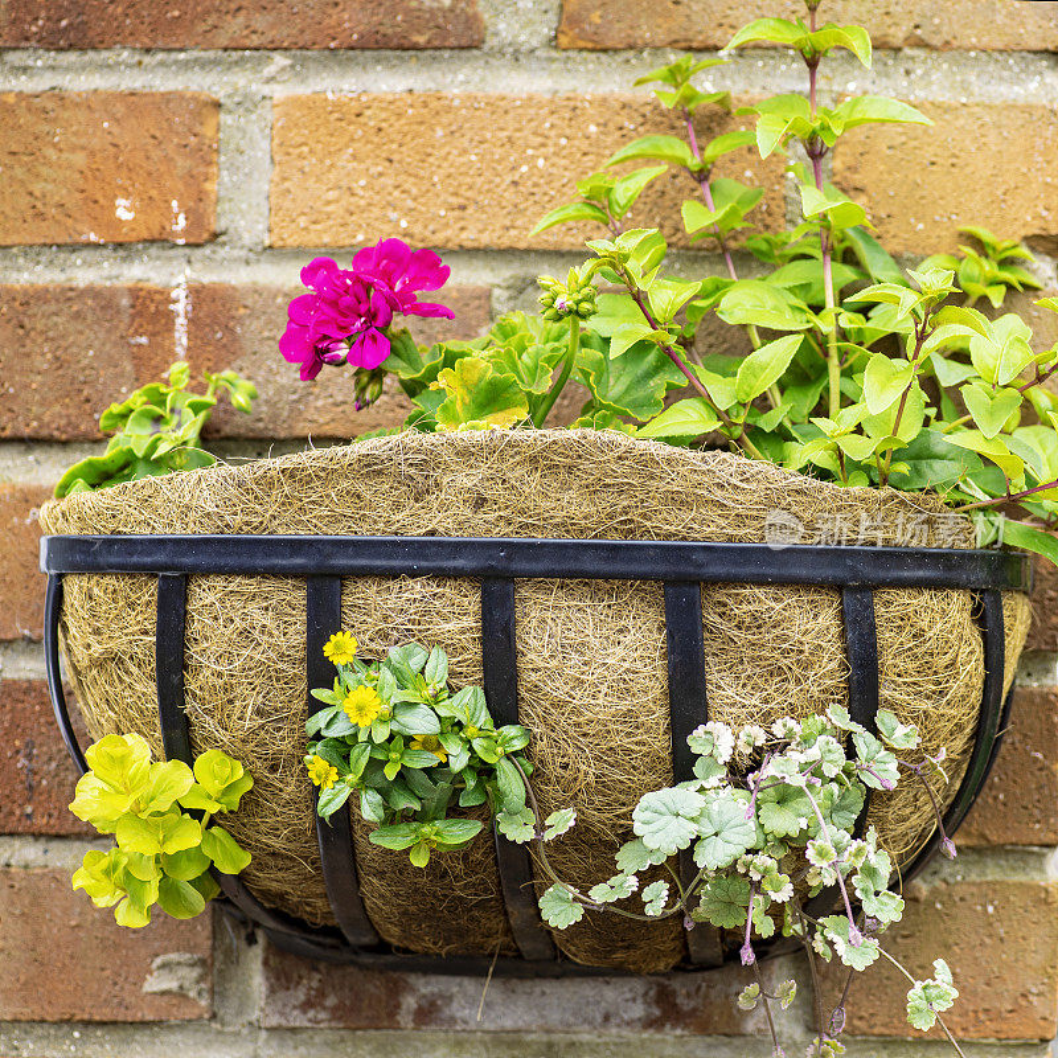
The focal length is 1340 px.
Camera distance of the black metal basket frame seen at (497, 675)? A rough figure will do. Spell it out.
Forty-six centimetres.
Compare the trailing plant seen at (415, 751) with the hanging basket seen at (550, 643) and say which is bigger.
The hanging basket.
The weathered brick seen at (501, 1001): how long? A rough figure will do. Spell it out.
Twenty-three centimetres.
